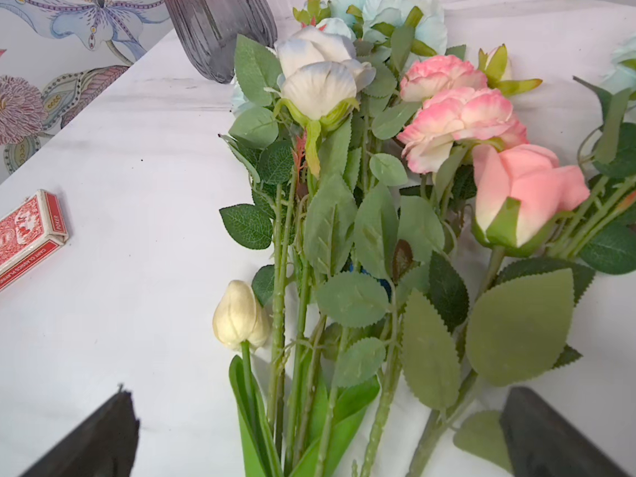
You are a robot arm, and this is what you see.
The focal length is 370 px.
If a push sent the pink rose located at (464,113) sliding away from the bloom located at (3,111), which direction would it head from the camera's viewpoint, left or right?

right

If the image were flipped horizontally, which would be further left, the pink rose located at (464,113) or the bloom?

the pink rose

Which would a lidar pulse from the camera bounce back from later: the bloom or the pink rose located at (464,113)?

the bloom

